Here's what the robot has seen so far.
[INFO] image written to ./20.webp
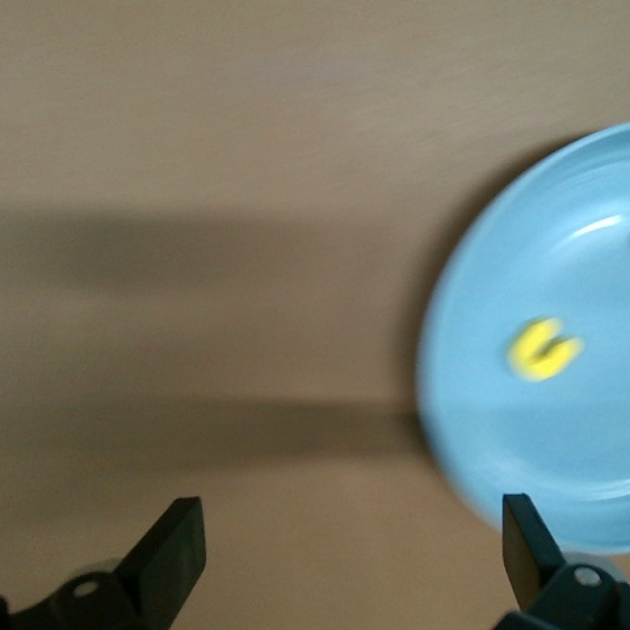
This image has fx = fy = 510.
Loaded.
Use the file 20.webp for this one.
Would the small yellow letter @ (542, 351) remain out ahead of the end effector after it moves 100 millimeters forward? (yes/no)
No
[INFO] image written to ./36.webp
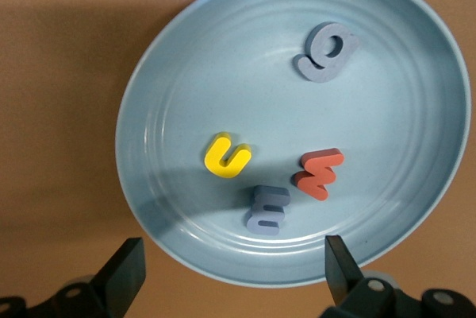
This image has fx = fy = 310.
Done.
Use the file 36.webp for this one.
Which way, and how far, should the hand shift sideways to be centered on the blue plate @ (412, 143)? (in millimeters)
right by 112
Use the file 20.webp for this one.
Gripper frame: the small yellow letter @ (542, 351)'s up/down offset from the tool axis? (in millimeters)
up by 36
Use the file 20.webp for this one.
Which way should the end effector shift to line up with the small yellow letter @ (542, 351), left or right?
right
